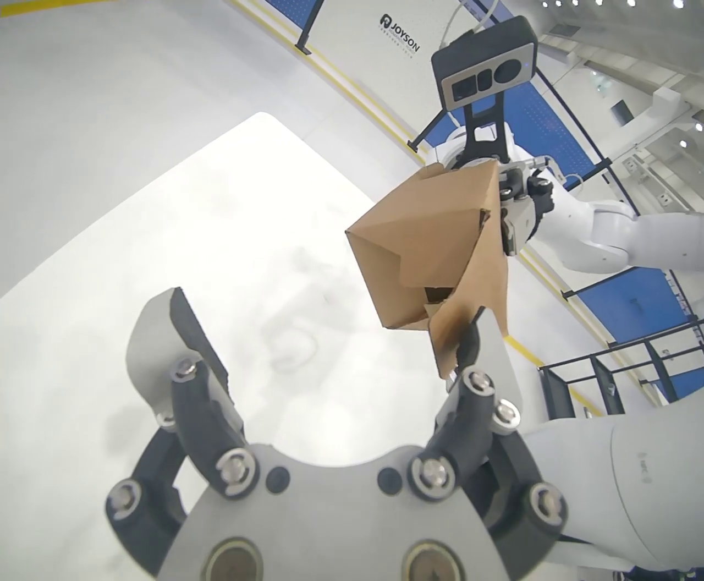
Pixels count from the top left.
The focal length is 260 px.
Tell me the distance from the viewpoint to point 215,401. Measure in millimetres. No need to be exact. Format: JSON
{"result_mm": 70}
Tell me the distance from the viewpoint to point 595,168. Measure in millimetres. No need to be exact. Format: JSON
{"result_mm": 2324}
Tell me the distance from the viewpoint to point 562,564. Measure in millimetres. No need to be exact. Format: JSON
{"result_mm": 370}
Tell me the distance from the viewpoint to point 192,289. Measure in millimetres. No need to be exact. Format: JSON
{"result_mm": 314}
